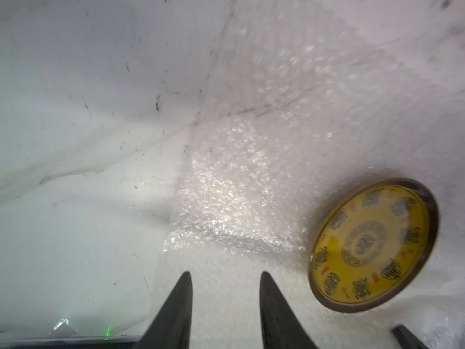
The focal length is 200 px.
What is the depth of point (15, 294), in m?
0.191
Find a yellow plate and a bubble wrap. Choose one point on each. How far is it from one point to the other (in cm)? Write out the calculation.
Yellow plate: pixel (373, 246), depth ≈ 21.2 cm
Bubble wrap: pixel (320, 119), depth ≈ 15.2 cm
Difference across the image ≈ 14.2 cm
Depth difference = 21.2 − 15.2 = 6.0 cm
Total distance = √(difference across the image² + depth difference²) = √(14.2² + 6.0²) = 15.4 cm
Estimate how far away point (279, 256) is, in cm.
20.9
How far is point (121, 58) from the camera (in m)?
0.123
